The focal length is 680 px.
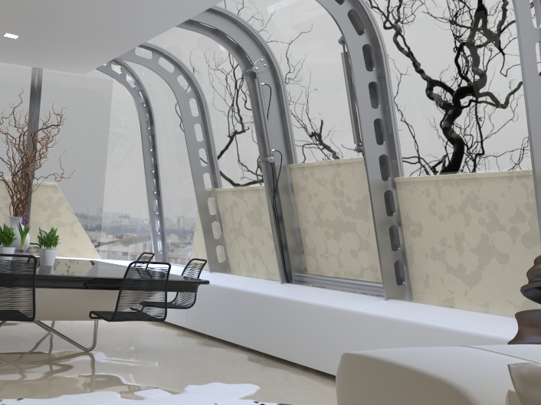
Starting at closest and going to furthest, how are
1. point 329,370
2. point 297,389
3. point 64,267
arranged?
point 297,389, point 329,370, point 64,267

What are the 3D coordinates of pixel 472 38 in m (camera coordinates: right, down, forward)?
(1.41, -1.14, 4.79)

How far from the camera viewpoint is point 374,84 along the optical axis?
563 centimetres

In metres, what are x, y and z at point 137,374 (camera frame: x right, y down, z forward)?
(-1.05, 1.37, 5.34)

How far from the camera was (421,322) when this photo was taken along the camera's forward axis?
4889 mm

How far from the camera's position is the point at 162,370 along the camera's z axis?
220 inches

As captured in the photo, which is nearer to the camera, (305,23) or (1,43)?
(305,23)

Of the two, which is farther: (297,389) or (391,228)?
(391,228)

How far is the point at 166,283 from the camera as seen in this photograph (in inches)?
205

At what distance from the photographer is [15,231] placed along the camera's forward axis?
6418 mm

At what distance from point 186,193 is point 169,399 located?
15.3ft

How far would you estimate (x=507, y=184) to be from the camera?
467cm

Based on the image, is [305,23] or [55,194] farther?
[55,194]

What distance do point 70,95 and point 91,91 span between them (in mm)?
280

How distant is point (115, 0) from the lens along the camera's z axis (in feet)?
17.5

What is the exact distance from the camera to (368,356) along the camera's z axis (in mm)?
1688

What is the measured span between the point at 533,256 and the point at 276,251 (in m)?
2.83

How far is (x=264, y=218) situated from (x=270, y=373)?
2.05 m

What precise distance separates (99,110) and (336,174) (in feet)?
14.1

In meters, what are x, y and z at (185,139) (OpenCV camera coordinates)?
(-0.99, -0.73, 8.01)

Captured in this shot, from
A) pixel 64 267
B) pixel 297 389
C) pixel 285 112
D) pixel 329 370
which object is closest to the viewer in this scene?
pixel 297 389

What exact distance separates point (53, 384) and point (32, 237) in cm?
489

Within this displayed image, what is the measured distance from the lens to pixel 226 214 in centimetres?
805
